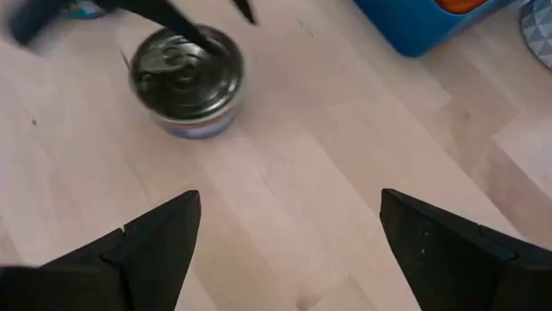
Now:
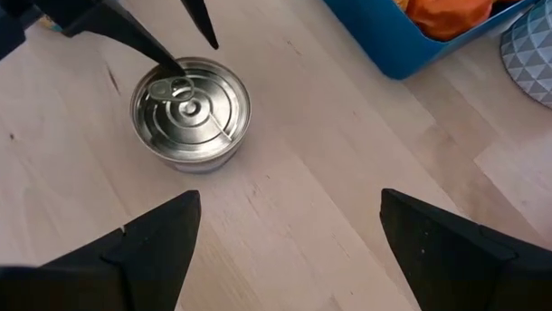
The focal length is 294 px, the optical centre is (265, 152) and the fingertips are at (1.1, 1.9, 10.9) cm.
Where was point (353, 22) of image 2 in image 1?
[367, 0]
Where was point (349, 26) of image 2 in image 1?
[363, 5]
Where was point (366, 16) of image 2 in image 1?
out of view
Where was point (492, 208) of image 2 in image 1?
[512, 185]
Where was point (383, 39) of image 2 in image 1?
[398, 16]
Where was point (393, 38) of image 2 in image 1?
[408, 14]
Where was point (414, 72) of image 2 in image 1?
[429, 49]
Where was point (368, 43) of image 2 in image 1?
[383, 22]
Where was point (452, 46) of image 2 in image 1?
[470, 19]
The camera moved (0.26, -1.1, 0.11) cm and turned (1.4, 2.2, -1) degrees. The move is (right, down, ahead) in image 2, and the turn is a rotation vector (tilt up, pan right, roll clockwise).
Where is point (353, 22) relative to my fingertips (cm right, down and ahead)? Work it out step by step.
Same point in image 1: (367, 0)
Lens distortion: small
Without the rotation = (367, 0) rotated by (-1.4, -2.2, 1) degrees = (356, 12)
Parallax in y = 12 - 22 = -10 px
Pixels from centre = 12 - 152 = -140 px
Depth = (focal length * move down - pixels from centre * move ahead) / parallax = (294 * (-1.1) - (-140) * 0.11) / (-10) = (-323.4 - (-15.4)) / (-10) = -308 / (-10) = 30.8 cm
Right of the camera ~ 9.3 cm
Down from the camera ~ -13.8 cm
Offset = (right, down, depth) - fingertips = (9.3, -13.8, 30.8) - (1.1, 1.9, 10.9) = (8.2, -15.7, 19.9) cm
Between the fingers? no
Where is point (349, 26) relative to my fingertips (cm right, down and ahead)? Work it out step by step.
Same point in image 1: (363, 5)
Lens distortion: small
Without the rotation = (363, 5) rotated by (-1.4, -2.2, 1) degrees = (352, 17)
Parallax in y = 17 - 26 = -9 px, too small to triangulate
Depth by eye ~ 30.8 cm
Right of the camera = (x - centre x) * depth / focal length = (349 - 265) * 30.8 / 294 = 8.8 cm
Down from the camera = (y - centre y) * depth / focal length = (26 - 152) * 30.8 / 294 = -13.2 cm
Offset = (right, down, depth) - fingertips = (8.8, -13.2, 30.8) - (1.1, 1.9, 10.9) = (7.7, -15.1, 19.9) cm
Between the fingers? no
